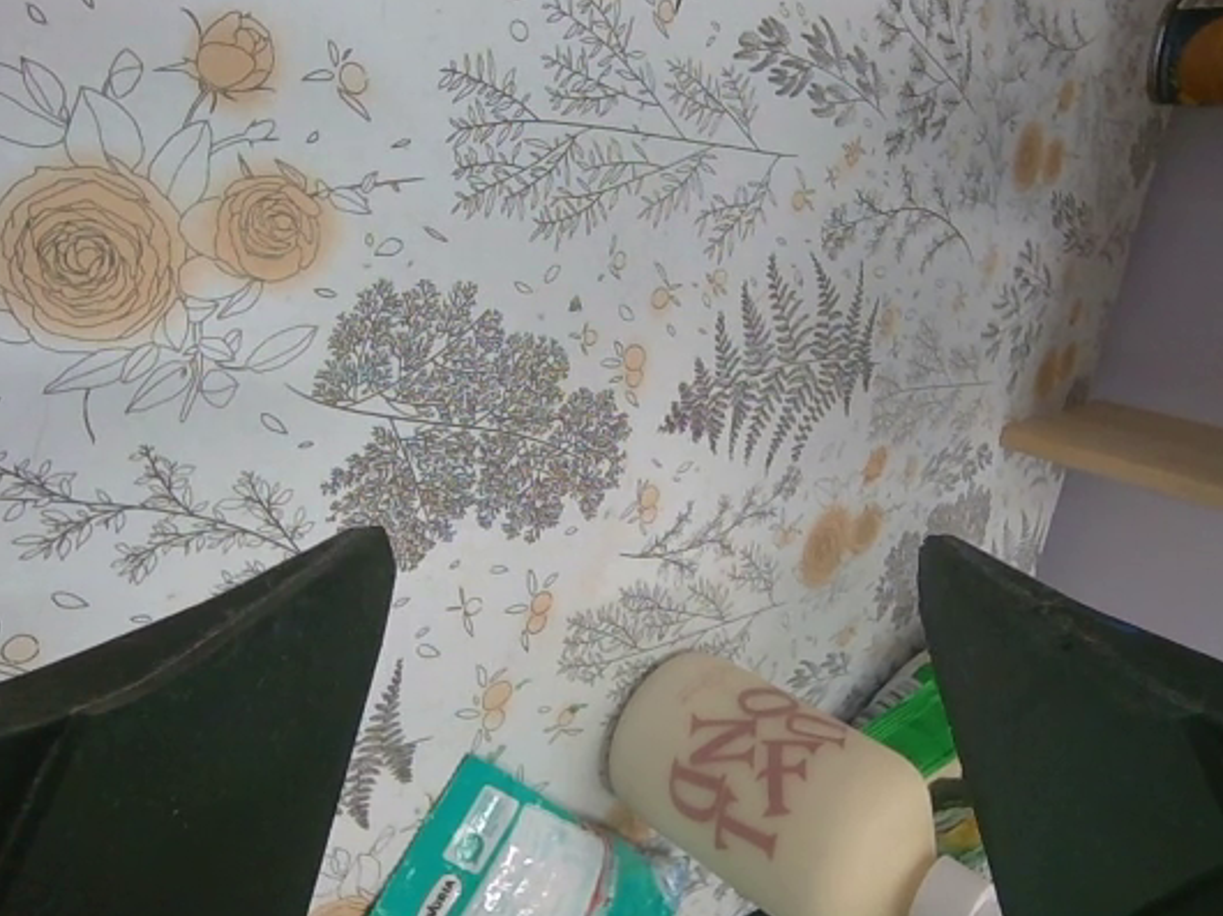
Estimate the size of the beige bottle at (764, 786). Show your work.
Real size ~ 13.0 cm
Edges: (636, 694), (915, 894)
Size in pixels = sqrt((915 - 636)**2 + (894 - 694)**2) = 343 px
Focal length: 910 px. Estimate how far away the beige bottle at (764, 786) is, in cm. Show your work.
Distance from the camera = focal length * real size / size in pixels = 910 * 13.0 / 343 = 34.5 cm
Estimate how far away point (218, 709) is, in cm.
9.2
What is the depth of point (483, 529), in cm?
30.2
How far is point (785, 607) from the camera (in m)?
0.466
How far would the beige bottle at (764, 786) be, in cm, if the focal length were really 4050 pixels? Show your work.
Distance from the camera = focal length * real size / size in pixels = 4050 * 13.0 / 343 = 153.5 cm
